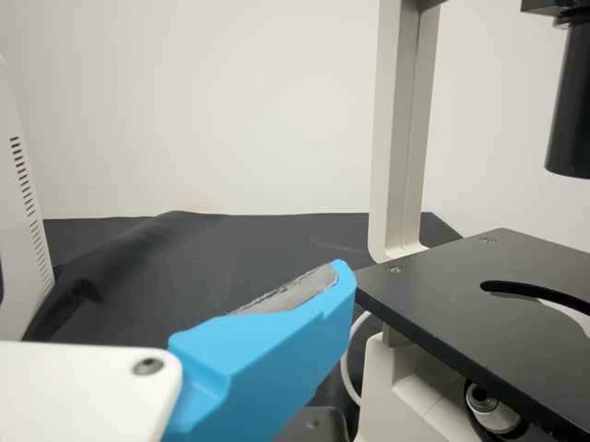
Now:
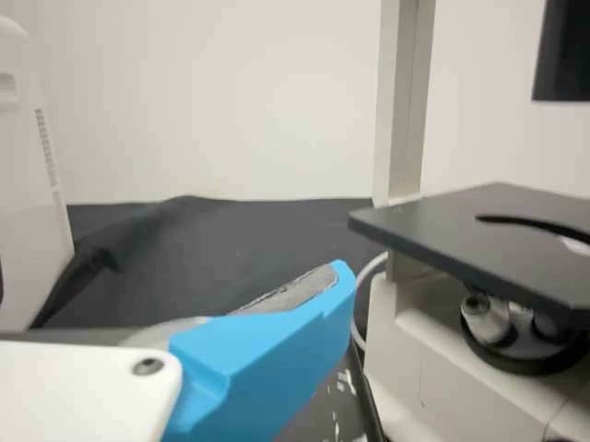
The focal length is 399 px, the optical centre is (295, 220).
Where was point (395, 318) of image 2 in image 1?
[392, 385]
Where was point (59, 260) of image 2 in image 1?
[37, 293]
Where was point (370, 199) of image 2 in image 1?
[365, 214]
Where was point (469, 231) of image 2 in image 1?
[473, 305]
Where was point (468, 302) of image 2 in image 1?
[475, 395]
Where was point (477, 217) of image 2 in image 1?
[481, 286]
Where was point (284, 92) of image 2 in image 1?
[277, 105]
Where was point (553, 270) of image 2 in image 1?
[572, 376]
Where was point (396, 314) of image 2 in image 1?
[394, 381]
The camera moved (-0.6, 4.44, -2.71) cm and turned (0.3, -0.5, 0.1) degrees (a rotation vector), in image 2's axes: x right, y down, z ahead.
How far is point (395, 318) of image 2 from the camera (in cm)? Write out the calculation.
Match in image 1: (392, 385)
Lens distortion: small
Corrected for the turn = (392, 385) rotated by (-0.3, 0.5, -0.1) degrees = (396, 388)
Shift in y = 388 − 318 = 70 px
Pixels from centre = 388 − 220 = 168 px
Depth = (focal length × move down − pixels from centre × move ahead) ÷ shift = (399 × 4.44 − 168 × (-2.71)) ÷ 70 = (1771.56 − (-455.28)) ÷ 70 = 2226.84 ÷ 70 = 31.8 cm
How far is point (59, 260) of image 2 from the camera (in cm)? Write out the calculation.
Match in image 1: (37, 293)
Lens distortion: small
Corrected for the turn = (37, 293) rotated by (-0.3, 0.5, -0.1) degrees = (42, 295)
Shift in y = 295 − 260 = 35 px
Pixels from centre = 295 − 220 = 75 px
Depth = (focal length × move down − pixels from centre × move ahead) ÷ shift = (399 × 4.44 − 75 × (-2.71)) ÷ 35 = (1771.56 − (-203.25)) ÷ 35 = 1974.81 ÷ 35 = 56.4 cm
